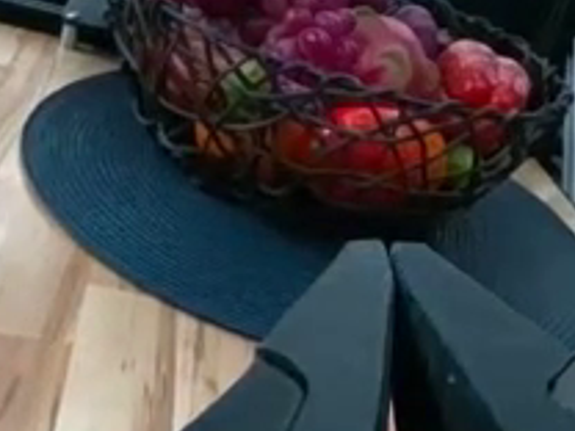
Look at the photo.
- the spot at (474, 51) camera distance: 56.3 cm
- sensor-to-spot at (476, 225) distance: 60.4 cm
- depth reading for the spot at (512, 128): 52.5 cm
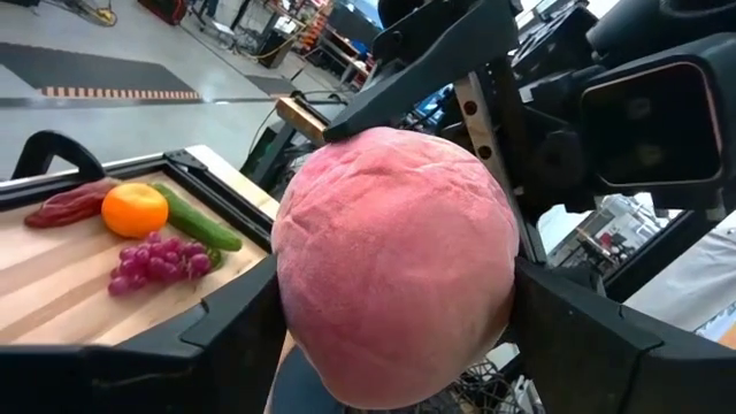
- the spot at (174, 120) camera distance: 273.4 cm
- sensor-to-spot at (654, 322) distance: 6.7 cm
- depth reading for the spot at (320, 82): 559.4 cm
